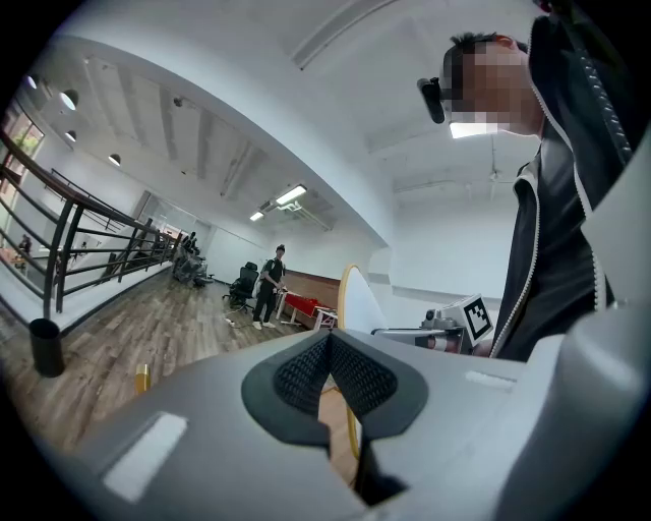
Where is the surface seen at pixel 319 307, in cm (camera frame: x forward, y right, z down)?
(280.5, -13.3, 101.6)

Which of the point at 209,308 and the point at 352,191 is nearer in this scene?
the point at 352,191

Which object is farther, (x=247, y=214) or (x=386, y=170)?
(x=247, y=214)

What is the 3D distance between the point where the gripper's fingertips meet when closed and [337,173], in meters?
1.843

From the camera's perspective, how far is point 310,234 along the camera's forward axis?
4867 millimetres

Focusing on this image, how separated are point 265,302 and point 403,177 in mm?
3544

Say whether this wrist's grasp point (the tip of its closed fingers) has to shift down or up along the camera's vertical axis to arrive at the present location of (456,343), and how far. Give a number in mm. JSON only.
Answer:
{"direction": "down", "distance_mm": 84}

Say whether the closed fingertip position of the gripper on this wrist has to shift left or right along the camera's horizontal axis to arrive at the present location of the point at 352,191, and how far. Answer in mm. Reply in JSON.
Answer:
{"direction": "right", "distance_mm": 316}

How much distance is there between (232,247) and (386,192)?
561.5 centimetres

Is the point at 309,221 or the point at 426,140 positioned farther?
the point at 309,221

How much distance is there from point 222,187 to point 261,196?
1.836m

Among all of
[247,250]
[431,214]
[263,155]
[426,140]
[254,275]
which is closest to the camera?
[426,140]

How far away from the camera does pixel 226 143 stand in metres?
2.847

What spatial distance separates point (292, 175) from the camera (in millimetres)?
3414

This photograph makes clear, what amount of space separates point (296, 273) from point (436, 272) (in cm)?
379.4

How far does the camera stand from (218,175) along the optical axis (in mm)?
4212

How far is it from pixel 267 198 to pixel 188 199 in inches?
127.66

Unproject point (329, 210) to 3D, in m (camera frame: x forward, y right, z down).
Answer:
(4.076, 0.058, -1.209)

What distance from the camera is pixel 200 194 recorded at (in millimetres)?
4722

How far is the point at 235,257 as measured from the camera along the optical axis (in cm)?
546.8

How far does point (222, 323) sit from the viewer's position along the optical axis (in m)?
2.165

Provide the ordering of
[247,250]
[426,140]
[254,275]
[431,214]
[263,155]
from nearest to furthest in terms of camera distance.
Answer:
[426,140], [431,214], [263,155], [254,275], [247,250]

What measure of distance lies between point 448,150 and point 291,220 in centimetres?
484.9

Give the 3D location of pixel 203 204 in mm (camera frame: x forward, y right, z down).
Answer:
(4844, -4774, -1957)

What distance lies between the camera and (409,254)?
240.9 cm

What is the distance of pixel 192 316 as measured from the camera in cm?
183.6

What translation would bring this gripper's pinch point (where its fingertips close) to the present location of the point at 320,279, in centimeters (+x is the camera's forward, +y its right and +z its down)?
(382.0, -16.4, 59.6)
